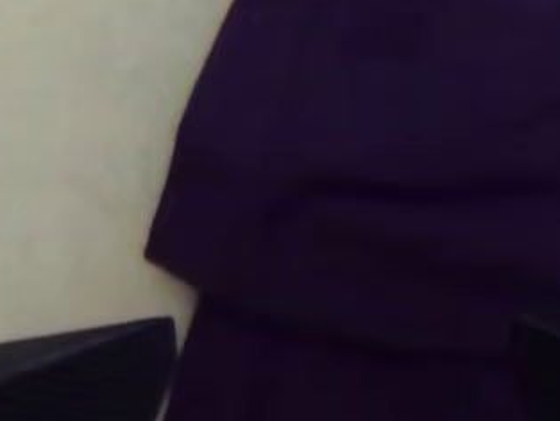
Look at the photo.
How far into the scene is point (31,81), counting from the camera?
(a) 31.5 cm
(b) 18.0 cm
b
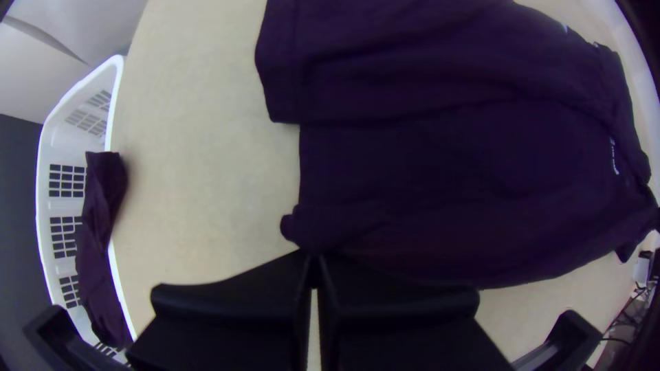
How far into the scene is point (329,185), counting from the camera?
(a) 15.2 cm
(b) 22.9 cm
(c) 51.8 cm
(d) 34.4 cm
a
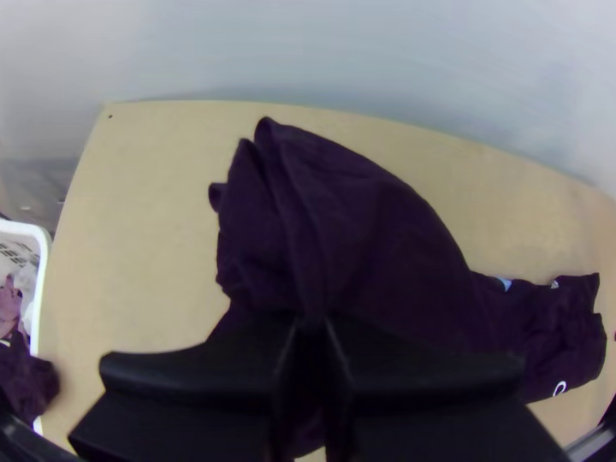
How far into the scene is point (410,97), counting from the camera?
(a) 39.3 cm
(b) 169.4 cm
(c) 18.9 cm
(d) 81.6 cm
a
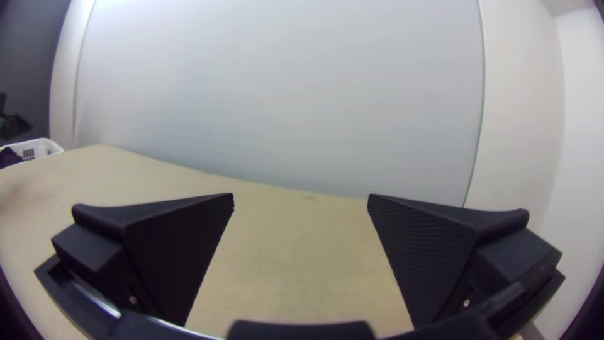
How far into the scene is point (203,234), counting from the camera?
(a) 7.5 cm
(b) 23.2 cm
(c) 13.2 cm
a
